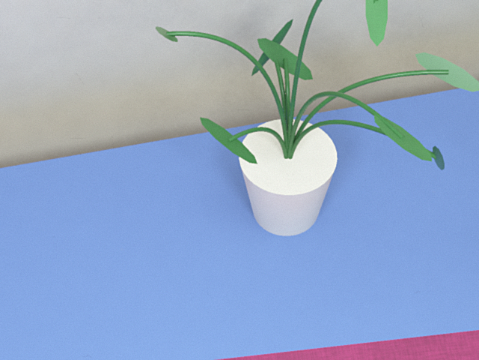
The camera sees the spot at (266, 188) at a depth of 1.24 meters.
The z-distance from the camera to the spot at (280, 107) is 1.20 meters.
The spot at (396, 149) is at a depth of 1.36 meters.
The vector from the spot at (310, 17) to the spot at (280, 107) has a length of 0.13 meters.
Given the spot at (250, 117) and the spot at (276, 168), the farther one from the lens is the spot at (250, 117).
